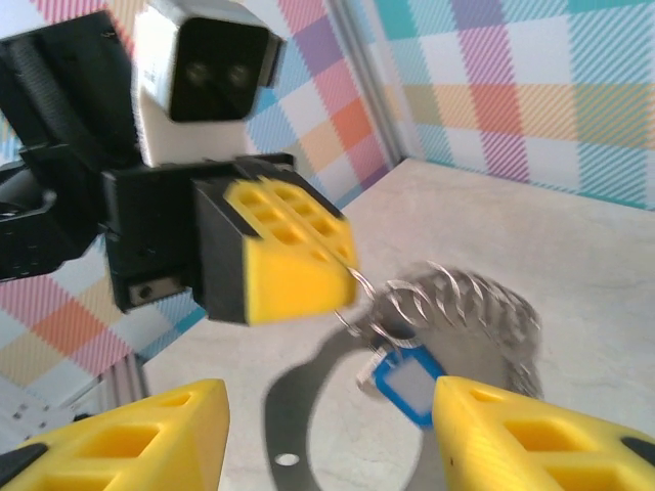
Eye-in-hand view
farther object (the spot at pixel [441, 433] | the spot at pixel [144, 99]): The spot at pixel [144, 99]
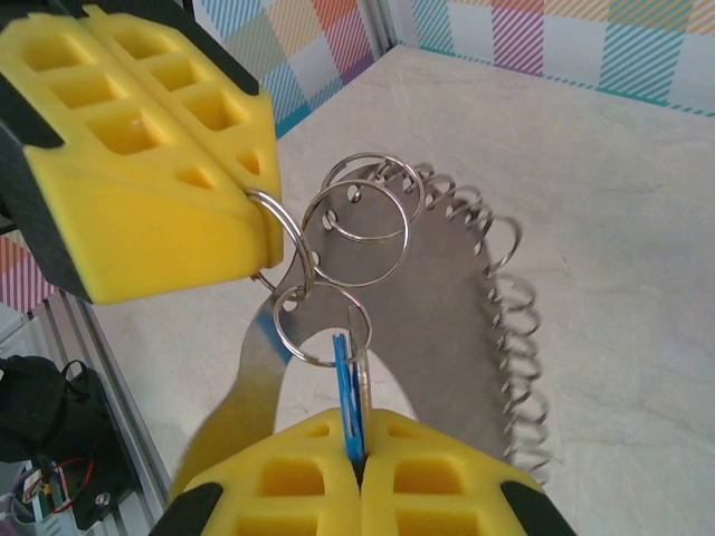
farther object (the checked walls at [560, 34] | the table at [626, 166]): The checked walls
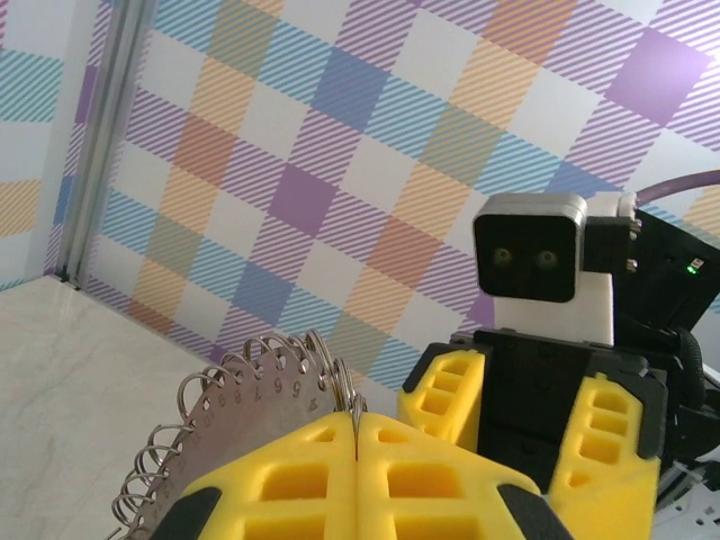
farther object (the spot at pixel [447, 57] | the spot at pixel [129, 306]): The spot at pixel [129, 306]
